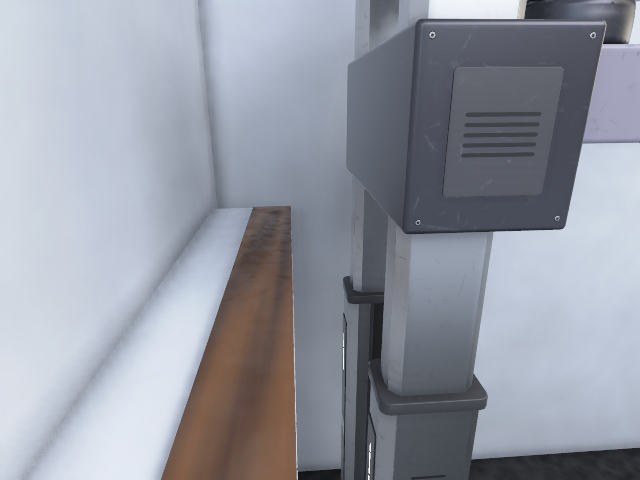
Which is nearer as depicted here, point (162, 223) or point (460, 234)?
point (460, 234)

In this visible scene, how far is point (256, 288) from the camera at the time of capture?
1.563 ft

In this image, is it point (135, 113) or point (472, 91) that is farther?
point (135, 113)

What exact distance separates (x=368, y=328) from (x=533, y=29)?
0.511m

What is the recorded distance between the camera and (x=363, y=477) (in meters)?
0.812

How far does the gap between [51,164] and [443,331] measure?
381 millimetres

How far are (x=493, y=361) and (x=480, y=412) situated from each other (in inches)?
7.07

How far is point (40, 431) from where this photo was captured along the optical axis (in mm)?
266

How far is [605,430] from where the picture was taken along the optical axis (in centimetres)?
124.6

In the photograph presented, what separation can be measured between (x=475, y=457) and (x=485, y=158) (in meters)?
1.230

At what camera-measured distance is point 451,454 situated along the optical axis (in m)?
0.464

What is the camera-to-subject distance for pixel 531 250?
3.346ft

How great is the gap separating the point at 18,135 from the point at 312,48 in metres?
0.686

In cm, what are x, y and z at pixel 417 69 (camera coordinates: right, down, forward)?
(7.5, -13.1, 30.5)

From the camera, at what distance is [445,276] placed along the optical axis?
39.8cm

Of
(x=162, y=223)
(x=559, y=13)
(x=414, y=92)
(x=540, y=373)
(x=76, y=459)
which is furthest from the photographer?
(x=540, y=373)

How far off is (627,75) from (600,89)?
2.7 centimetres

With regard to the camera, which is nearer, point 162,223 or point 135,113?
point 135,113

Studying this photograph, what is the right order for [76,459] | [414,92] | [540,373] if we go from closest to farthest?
[76,459]
[414,92]
[540,373]

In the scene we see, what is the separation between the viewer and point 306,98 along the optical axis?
85.9 centimetres

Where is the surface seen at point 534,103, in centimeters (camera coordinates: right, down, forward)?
(17.1, -10.9, 31.8)

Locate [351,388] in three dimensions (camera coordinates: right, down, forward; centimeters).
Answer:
(5.9, 27.9, 74.7)

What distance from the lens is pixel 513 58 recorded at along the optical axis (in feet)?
1.007
